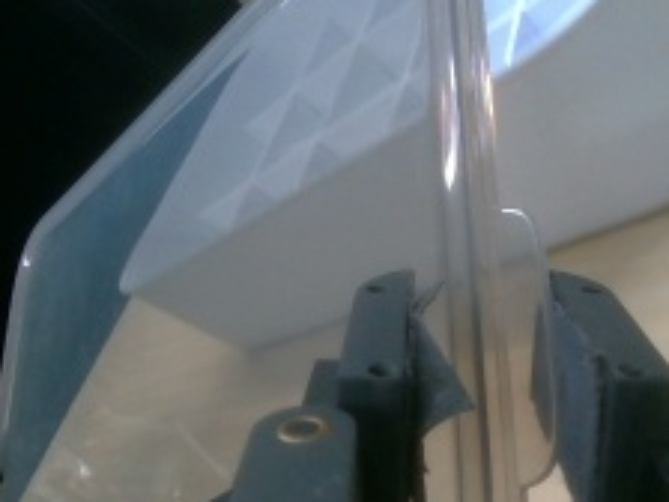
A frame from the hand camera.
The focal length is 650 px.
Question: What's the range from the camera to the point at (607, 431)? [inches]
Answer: Roughly 2.7 in.

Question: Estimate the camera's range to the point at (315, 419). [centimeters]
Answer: Estimated at 7.1 cm.

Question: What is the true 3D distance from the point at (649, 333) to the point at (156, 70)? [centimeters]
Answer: Looks like 167.6 cm.

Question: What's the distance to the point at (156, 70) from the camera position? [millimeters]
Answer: Looks like 1704 mm.

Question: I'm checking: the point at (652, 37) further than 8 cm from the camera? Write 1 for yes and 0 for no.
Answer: 1

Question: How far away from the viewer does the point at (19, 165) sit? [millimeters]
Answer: The point at (19, 165) sits about 1718 mm away.

